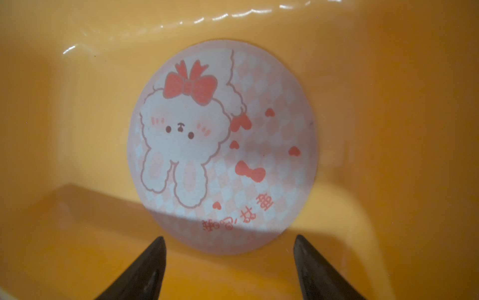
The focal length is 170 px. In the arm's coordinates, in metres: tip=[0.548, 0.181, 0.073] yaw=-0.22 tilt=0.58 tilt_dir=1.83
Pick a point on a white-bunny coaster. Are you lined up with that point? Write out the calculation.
White-bunny coaster: pixel (222, 145)
Spot straight below the gripper: (250, 218)
Gap right in the picture ~ -0.023 m
Gap up in the picture ~ 0.056 m
Picture right, in the arm's axes = (cos(yaw), sin(yaw)) = (cos(-0.22), sin(-0.22)) = (0.976, -0.218)
Picture up, in the arm's axes = (-sin(yaw), cos(yaw)) = (0.218, 0.976)
Move = gap right * picture right + gap up * picture up = -0.023 * (0.976, -0.218) + 0.056 * (0.218, 0.976) = (-0.010, 0.060) m
New position = tip + move = (0.548, 0.181) + (-0.010, 0.060) = (0.538, 0.241) m
Length of the move = sqrt((-0.010)**2 + 0.060**2) = 0.061 m
Lined up (within 0.02 m)? 0.061 >= 0.02, so no
